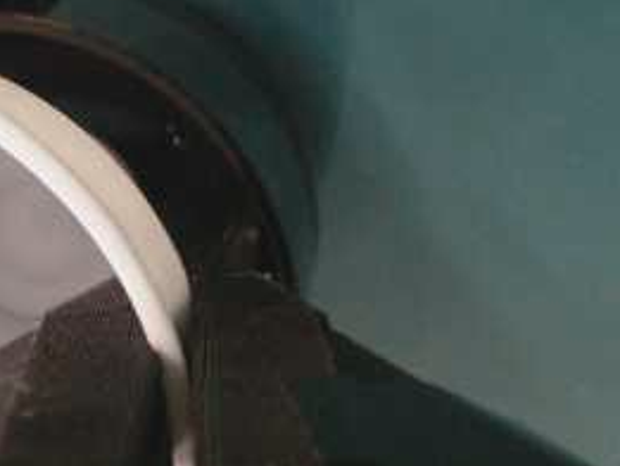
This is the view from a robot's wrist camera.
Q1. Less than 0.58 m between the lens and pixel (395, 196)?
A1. Yes.

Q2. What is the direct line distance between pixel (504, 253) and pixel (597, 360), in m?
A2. ~0.023 m.

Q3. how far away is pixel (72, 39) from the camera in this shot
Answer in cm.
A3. ~16.5 cm.

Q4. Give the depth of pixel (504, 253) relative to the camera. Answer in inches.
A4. ~9.2 in.

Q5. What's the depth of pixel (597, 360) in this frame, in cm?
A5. ~23.9 cm.

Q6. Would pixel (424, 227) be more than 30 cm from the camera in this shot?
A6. No.

